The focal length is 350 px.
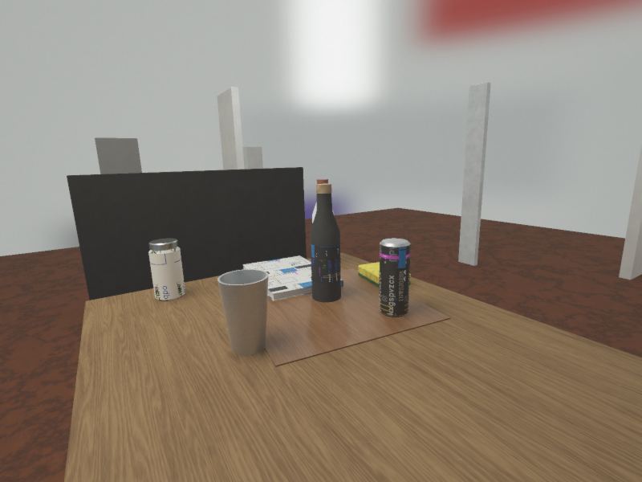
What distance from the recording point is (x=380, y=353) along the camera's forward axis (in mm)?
509

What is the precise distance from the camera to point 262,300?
19.68 inches

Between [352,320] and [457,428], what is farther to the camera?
[352,320]

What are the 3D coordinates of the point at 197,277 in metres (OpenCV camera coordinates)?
(-0.395, 0.116, 1.109)

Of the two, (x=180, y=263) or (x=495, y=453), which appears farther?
(x=180, y=263)

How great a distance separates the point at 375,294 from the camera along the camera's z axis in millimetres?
729

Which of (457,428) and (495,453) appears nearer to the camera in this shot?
(495,453)

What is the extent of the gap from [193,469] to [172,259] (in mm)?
465

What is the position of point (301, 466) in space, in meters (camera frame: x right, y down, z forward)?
(-0.018, 0.209, 0.324)

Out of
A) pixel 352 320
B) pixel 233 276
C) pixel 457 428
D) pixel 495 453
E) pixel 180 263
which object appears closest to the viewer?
pixel 495 453

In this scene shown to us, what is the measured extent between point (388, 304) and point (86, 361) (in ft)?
1.57

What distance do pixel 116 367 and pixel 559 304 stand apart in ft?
8.33

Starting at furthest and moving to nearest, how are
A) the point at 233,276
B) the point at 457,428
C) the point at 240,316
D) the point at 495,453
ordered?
the point at 233,276 → the point at 240,316 → the point at 457,428 → the point at 495,453

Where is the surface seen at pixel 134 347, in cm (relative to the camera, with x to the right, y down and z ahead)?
(-29.2, 16.7, 54.6)

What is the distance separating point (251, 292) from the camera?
19.04 inches

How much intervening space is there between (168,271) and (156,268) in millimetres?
24

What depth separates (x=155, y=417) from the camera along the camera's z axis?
1.288 ft

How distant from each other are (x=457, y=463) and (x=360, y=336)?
24.9 centimetres

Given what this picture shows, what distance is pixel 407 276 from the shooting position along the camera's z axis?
607mm

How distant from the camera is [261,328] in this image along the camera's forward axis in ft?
1.68

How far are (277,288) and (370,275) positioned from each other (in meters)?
0.22

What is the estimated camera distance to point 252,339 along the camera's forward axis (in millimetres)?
505

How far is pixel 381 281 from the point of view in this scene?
61.8 cm
